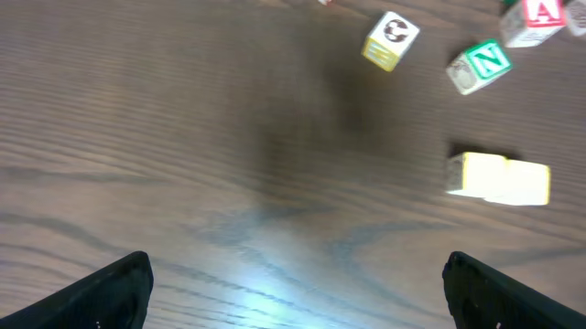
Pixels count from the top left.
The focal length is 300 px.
the plain cube at pixel column 474, row 168 approach depth from fingertips: 0.127 m
the yellow-faced cube at pixel column 526, row 186 left/right of gripper: right
the plain cube at pixel column 474, row 168 left/right from fingers: right: 0.135 m
